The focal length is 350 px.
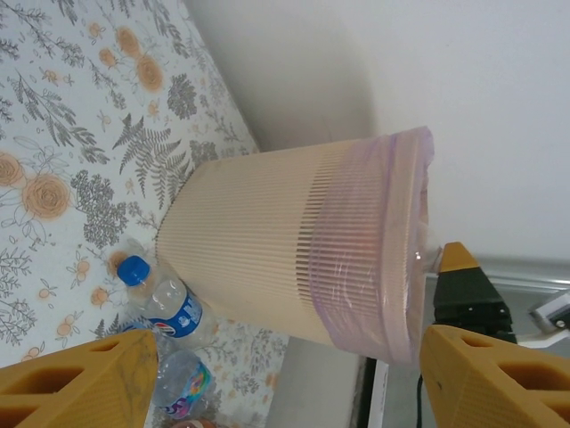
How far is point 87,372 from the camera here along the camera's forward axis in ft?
0.225

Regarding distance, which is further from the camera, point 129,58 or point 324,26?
point 324,26

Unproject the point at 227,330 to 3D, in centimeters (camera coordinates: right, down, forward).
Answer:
(-9.0, 19.4, 58.6)

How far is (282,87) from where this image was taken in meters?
0.599

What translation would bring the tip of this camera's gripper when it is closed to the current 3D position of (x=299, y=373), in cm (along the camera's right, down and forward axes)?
(4.5, 37.0, 79.7)

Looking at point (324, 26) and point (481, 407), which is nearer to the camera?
point (481, 407)

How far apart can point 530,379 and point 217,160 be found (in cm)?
46.8

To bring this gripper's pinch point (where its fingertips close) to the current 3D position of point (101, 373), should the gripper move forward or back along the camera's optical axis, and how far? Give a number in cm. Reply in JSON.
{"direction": "back", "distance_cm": 2.5}

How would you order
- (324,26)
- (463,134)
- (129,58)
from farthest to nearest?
(463,134), (324,26), (129,58)

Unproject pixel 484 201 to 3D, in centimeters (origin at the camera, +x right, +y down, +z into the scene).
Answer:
(40.0, -2.6, 68.6)

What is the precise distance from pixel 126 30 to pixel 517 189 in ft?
2.233

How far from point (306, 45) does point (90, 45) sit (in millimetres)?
303

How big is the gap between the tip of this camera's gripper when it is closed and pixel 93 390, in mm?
46

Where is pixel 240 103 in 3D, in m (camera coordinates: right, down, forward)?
(-0.077, -0.205, 0.652)

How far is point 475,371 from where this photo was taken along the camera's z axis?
0.223 feet

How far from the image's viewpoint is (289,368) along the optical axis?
907 mm

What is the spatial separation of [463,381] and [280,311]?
0.330 metres

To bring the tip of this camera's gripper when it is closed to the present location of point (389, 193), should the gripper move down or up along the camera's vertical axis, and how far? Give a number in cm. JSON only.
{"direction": "up", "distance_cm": 5.4}

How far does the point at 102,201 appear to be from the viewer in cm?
37.1

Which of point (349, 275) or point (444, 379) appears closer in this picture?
point (444, 379)

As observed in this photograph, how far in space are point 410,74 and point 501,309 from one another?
0.360 meters

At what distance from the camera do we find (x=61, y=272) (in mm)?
333

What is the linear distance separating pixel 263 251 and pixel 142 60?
10.69 inches

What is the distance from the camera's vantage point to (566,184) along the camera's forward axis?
0.603 m

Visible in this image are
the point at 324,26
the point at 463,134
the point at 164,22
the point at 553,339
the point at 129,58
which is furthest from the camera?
the point at 463,134

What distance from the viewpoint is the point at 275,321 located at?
423 mm

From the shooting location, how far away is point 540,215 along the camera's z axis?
2.224ft
